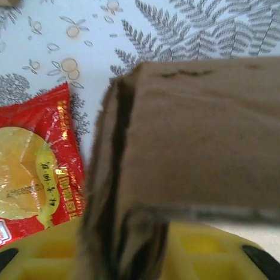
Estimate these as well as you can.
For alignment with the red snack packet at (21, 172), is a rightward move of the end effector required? no
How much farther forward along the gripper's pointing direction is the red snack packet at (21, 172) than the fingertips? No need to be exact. around 6 cm
